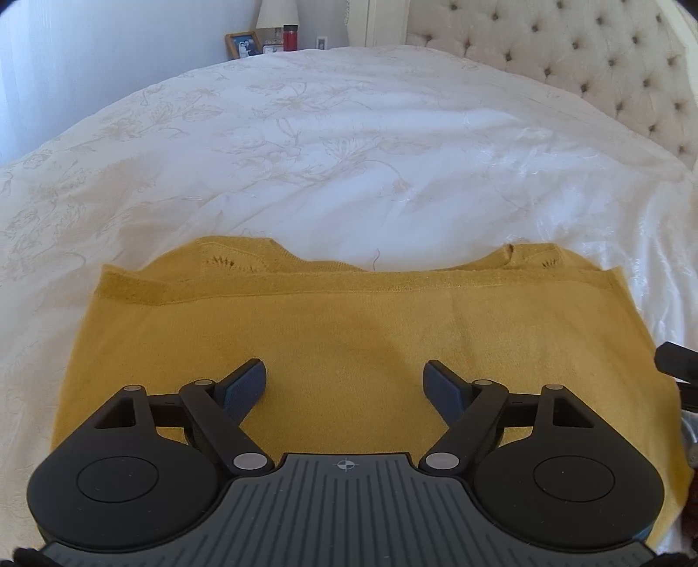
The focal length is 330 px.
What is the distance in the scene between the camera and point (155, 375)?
14.5 centimetres

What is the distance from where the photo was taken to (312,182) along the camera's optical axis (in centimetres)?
28.5

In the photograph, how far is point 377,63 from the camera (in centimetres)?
70.0

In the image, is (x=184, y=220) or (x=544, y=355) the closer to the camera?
(x=544, y=355)

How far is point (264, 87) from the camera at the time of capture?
468 millimetres

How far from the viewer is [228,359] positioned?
0.157 m

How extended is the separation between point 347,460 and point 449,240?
225mm

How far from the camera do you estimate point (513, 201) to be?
30.9cm

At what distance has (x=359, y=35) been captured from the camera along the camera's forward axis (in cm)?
108.2

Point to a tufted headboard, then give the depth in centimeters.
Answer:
(567, 57), 72.5 centimeters

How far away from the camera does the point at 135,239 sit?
0.223 meters

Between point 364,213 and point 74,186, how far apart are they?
1.101ft

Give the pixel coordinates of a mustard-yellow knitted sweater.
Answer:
(371, 331)

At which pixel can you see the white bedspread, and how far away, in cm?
(349, 152), 32.4 cm

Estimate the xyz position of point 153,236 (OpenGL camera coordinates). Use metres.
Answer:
(-0.155, 0.045, -0.227)

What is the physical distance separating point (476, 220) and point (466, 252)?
0.051m

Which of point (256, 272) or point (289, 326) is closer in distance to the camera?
point (289, 326)

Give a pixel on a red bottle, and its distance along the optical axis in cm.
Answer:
(289, 37), 99.0 cm

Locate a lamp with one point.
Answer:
[276, 13]

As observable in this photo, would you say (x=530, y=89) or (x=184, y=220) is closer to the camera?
(x=184, y=220)

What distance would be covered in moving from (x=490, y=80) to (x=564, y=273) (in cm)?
73.2

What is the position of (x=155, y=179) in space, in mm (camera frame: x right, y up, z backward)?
(-192, 114, -275)
